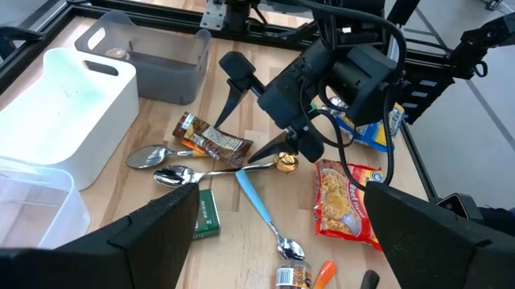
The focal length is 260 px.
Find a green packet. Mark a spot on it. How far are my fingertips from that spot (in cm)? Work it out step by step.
Where the fingertips would meet: at (283, 192), depth ~ 11.0 cm
Green packet: at (208, 220), depth ~ 32.5 cm
Ahead = object depth - fingertip depth = 32.5 - 11.0 = 21.5 cm
Right of the fingertips ~ -7.5 cm
Down from the fingertips ~ 7.3 cm
Distance = sqrt(ahead**2 + right**2 + down**2) = sqrt(21.5**2 + (-7.5)**2 + 7.3**2) = 23.9 cm
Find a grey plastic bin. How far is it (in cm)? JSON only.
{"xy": [166, 55], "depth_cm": 55.7}
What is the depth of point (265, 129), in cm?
47.5
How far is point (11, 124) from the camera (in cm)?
34.6
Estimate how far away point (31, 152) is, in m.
0.371
